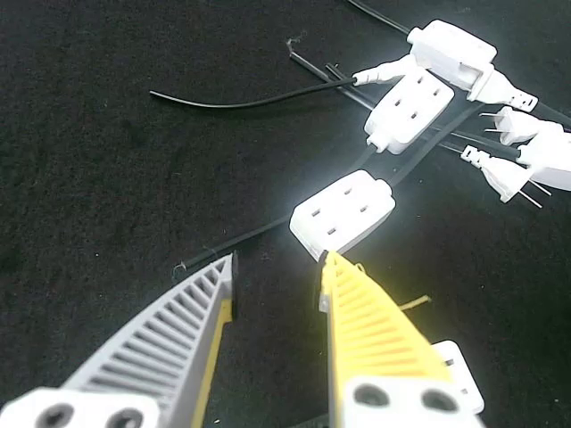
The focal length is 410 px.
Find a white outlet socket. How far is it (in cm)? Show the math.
Pixel: (343, 211)
Edge pixels: (300, 242), (387, 184)
Apparent span = √((387 − 300)² + (242 − 184)²) = 105 px
True span ≈ 5.6 cm
Distance from the camera = focal length × true span / apparent span = 410 × 5.6 / 105 = 21.9 cm
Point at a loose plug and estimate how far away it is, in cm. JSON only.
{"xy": [500, 173], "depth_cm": 23.5}
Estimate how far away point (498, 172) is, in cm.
23.5
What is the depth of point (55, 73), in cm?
24.9
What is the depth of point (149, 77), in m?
0.255
